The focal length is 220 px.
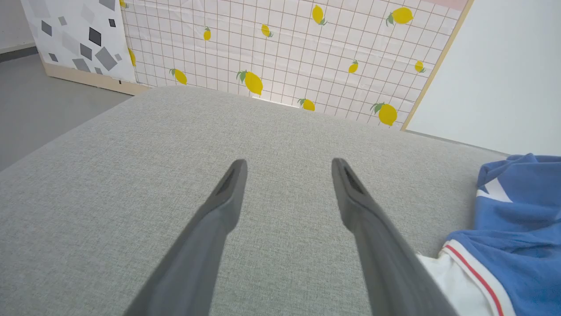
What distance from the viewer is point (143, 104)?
35.3 cm

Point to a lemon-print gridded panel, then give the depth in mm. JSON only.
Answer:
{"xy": [281, 52], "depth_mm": 809}

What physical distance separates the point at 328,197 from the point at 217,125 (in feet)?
0.62

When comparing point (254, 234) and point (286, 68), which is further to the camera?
point (286, 68)

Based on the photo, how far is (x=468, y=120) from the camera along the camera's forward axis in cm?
102.0

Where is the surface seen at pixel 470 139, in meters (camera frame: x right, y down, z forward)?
(0.983, -0.095, 1.071)

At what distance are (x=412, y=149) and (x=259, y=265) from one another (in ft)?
1.04

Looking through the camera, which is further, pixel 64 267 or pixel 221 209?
pixel 64 267

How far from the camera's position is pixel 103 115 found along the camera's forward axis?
1.066 feet

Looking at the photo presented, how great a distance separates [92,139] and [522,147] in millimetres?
1697

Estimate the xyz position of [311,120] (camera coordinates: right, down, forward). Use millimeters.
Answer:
(57, -68, 385)

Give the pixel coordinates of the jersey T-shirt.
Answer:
[525,228]

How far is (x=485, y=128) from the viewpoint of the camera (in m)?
1.03

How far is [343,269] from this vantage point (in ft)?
0.59

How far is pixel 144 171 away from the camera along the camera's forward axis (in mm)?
230

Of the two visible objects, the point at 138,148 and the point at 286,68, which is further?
the point at 286,68

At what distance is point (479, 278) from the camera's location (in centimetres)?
16.9

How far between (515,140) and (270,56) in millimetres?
1300

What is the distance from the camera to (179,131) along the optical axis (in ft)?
0.96
